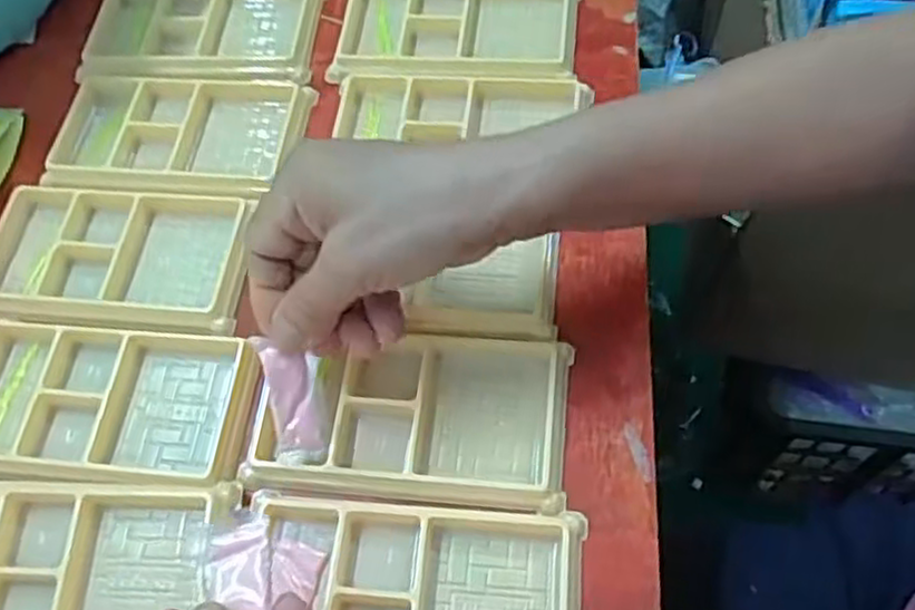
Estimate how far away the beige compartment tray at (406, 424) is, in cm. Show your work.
Edges: (257, 408), (566, 428)
Real size ≈ 13.5 cm
Size in the image = √((566 − 257)² + (428 − 408)²) = 310 px
Focal length ≈ 780 px
Depth = focal length × real size ÷ size in the image = 780 × 13.5 ÷ 310 = 34.0 cm
